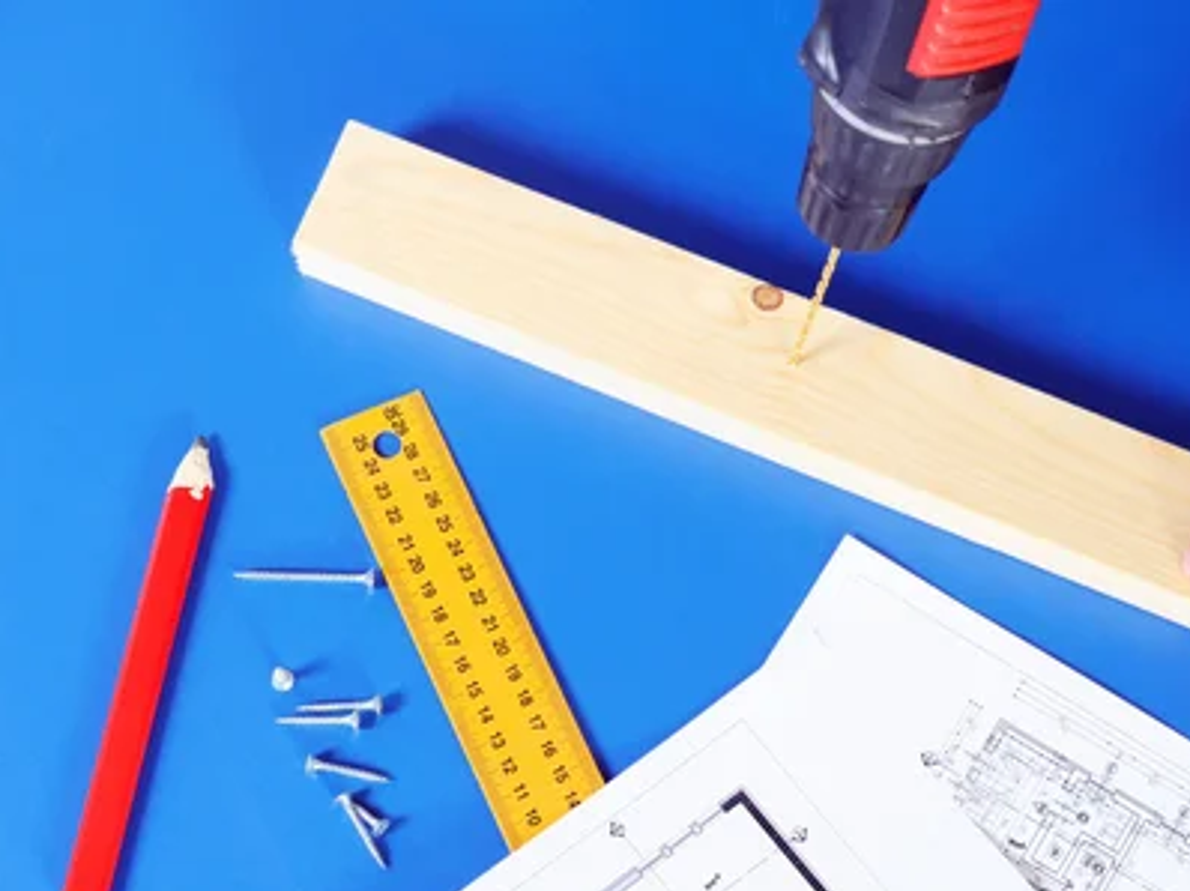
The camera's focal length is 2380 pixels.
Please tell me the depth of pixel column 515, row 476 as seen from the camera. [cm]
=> I'd say 86.9 cm.
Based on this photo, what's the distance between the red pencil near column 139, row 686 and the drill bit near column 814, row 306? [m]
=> They're about 0.271 m apart.
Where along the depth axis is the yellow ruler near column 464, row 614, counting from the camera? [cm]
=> Close to 85.2 cm.
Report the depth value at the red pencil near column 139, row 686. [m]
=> 0.831 m.
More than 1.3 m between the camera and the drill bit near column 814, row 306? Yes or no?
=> No
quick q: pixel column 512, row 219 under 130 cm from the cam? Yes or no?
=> Yes
